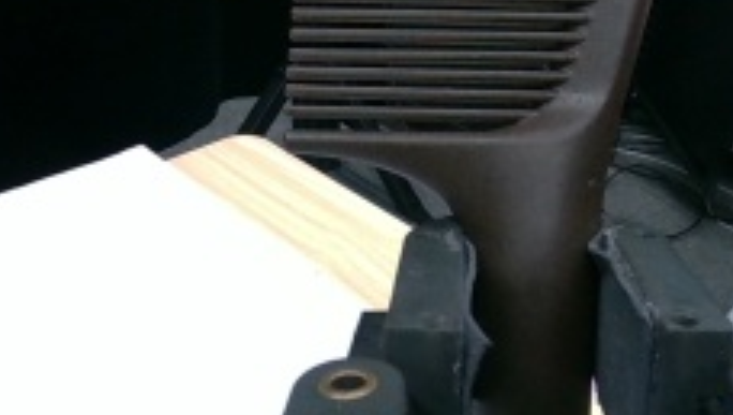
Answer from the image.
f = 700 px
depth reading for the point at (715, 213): 159.6 cm
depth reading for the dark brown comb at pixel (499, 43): 8.5 cm
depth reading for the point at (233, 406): 35.8 cm
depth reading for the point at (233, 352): 38.9 cm
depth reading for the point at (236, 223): 48.2 cm
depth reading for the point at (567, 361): 8.9 cm
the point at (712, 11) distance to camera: 140.1 cm
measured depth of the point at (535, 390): 8.9 cm
